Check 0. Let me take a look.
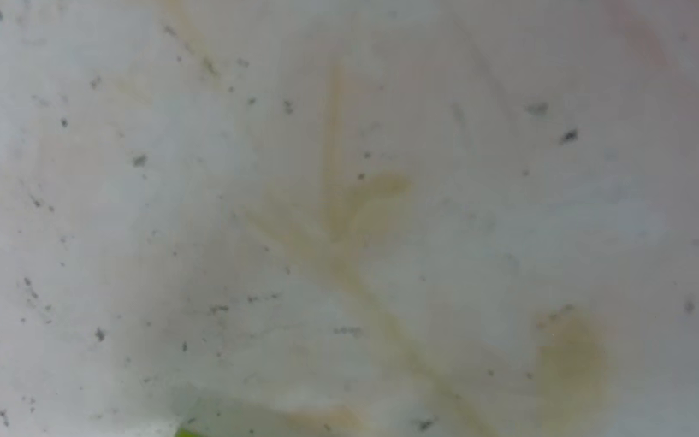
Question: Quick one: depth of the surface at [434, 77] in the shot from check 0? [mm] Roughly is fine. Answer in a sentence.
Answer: The distance between the lens and the surface at [434, 77] in the shot from check 0 is 93mm.

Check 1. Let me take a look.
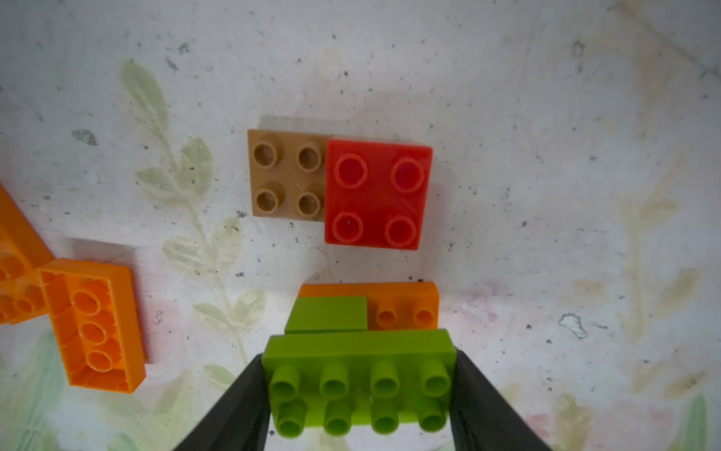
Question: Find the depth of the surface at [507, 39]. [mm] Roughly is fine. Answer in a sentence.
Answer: In this image, the depth of the surface at [507, 39] is roughly 91mm.

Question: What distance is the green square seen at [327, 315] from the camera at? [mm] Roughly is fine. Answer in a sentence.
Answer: The distance between the lens and the green square seen at [327, 315] is 102mm.

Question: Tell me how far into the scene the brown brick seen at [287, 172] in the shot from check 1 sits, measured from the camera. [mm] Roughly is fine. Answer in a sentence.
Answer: Looking through the camera, the brown brick seen at [287, 172] in the shot from check 1 is about 97mm away.

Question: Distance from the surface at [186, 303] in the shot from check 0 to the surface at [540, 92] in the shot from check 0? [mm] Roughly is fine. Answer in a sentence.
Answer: The Euclidean distance from the surface at [540, 92] in the shot from check 0 to the surface at [186, 303] in the shot from check 0 measures 64mm.

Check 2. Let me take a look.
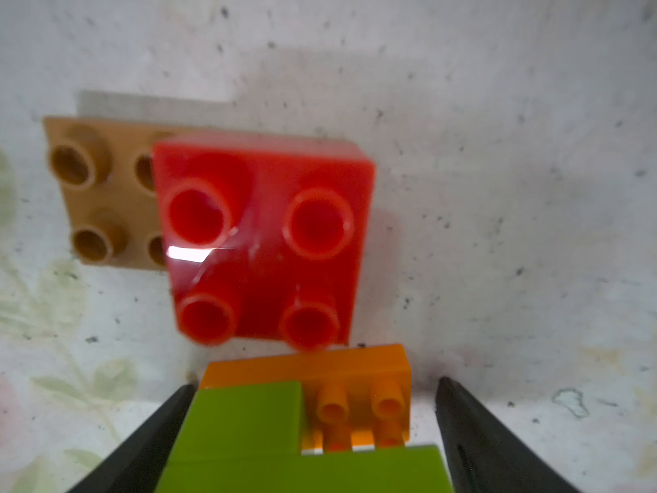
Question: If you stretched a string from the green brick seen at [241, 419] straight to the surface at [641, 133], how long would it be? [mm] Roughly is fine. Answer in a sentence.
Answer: Measured in 3D, the distance from the green brick seen at [241, 419] to the surface at [641, 133] is 115mm.

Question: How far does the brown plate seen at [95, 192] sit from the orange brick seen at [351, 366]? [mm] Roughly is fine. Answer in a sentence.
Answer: Measured in 3D, the distance from the orange brick seen at [351, 366] to the brown plate seen at [95, 192] is 76mm.

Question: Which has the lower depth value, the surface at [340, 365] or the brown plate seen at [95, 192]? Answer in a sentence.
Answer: The surface at [340, 365] and the brown plate seen at [95, 192] differ in depth, and the closer of them is the brown plate seen at [95, 192].

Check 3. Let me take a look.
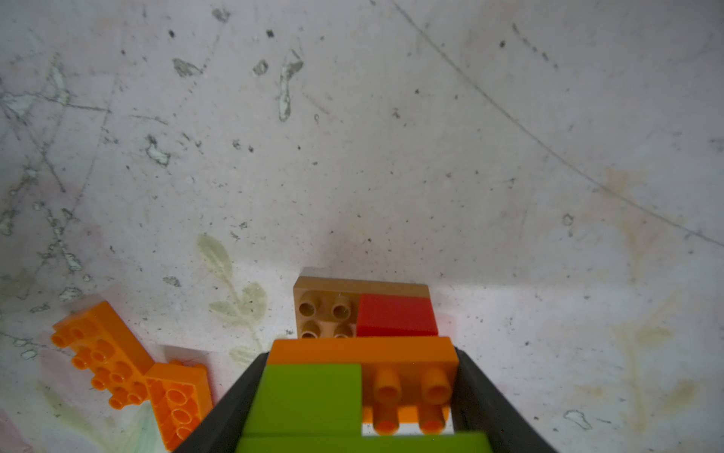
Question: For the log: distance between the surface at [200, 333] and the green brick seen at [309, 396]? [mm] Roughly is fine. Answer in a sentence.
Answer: A string stretched from the surface at [200, 333] to the green brick seen at [309, 396] would measure 108mm.

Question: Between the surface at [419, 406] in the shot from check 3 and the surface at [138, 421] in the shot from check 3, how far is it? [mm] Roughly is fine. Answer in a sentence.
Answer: The 3D distance between the surface at [138, 421] in the shot from check 3 and the surface at [419, 406] in the shot from check 3 comes to 218mm.

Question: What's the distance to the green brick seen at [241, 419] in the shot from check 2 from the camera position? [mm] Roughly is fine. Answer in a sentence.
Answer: The camera is separated from the green brick seen at [241, 419] in the shot from check 2 by 70mm.

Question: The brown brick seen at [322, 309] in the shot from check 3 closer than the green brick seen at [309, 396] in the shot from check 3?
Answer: No

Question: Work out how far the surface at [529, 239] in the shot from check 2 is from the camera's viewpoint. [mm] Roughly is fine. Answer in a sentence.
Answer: By my estimate, the surface at [529, 239] in the shot from check 2 is 77mm from the camera.

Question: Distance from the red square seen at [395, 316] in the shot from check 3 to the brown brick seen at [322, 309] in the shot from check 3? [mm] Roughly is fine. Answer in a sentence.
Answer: Measured in 3D, the distance from the brown brick seen at [322, 309] in the shot from check 3 to the red square seen at [395, 316] in the shot from check 3 is 36mm.

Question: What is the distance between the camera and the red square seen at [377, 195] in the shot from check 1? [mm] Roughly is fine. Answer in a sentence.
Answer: Looking through the camera, the red square seen at [377, 195] in the shot from check 1 is about 77mm away.

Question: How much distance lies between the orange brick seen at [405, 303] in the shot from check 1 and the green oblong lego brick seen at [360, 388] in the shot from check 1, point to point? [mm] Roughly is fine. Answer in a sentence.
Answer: The orange brick seen at [405, 303] in the shot from check 1 and the green oblong lego brick seen at [360, 388] in the shot from check 1 sit about 38mm from each other.

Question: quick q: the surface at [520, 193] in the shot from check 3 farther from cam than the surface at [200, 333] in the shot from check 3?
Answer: No

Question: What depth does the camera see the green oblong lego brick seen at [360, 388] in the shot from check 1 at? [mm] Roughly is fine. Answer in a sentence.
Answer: The green oblong lego brick seen at [360, 388] in the shot from check 1 has a depth from the camera of 86mm.

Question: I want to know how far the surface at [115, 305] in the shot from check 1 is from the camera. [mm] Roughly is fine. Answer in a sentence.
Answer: The depth at the surface at [115, 305] in the shot from check 1 is 113mm.

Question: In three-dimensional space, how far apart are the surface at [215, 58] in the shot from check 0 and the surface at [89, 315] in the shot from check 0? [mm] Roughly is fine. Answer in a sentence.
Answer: Going straight from the surface at [215, 58] in the shot from check 0 to the surface at [89, 315] in the shot from check 0 covers 51mm.

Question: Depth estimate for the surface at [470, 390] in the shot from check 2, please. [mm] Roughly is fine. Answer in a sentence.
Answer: The surface at [470, 390] in the shot from check 2 lies at roughly 100mm from the camera.

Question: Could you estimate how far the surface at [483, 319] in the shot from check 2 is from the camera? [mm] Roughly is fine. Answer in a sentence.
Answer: In camera coordinates, the surface at [483, 319] in the shot from check 2 has a depth of 87mm.

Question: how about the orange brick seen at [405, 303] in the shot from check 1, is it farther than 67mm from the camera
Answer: Yes

